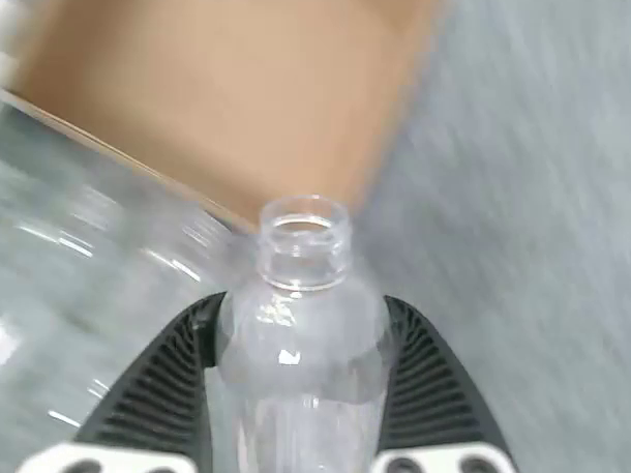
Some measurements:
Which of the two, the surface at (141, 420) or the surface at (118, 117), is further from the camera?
the surface at (118, 117)

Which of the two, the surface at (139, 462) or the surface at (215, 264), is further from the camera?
the surface at (215, 264)

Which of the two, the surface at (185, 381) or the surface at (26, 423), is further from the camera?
the surface at (26, 423)

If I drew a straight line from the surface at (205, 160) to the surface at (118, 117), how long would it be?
49mm

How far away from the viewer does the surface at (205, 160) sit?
258mm

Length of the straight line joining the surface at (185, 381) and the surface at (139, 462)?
25mm

